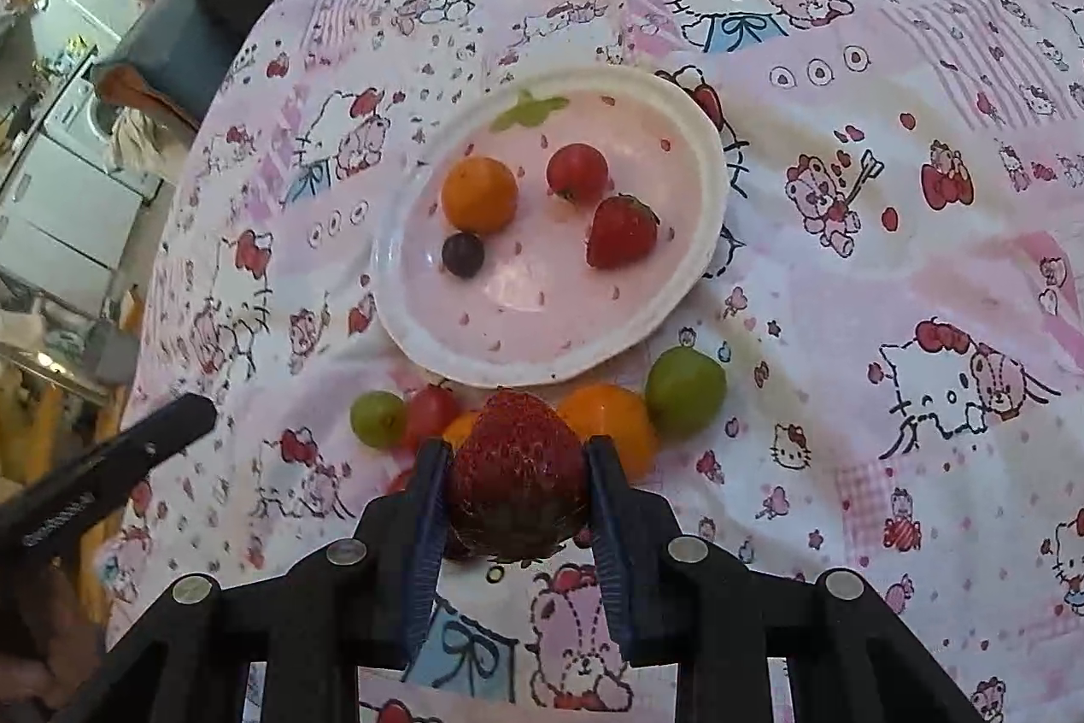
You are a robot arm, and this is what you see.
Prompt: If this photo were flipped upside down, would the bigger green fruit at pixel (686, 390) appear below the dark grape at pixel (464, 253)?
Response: no

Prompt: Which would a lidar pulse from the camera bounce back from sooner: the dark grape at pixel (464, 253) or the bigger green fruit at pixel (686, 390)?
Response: the bigger green fruit

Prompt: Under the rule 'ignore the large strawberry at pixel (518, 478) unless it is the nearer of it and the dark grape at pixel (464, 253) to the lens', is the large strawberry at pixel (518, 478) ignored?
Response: no

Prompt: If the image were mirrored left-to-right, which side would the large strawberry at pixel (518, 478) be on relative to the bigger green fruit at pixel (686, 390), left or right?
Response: right

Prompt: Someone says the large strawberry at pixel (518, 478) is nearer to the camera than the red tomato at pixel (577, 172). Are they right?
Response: yes

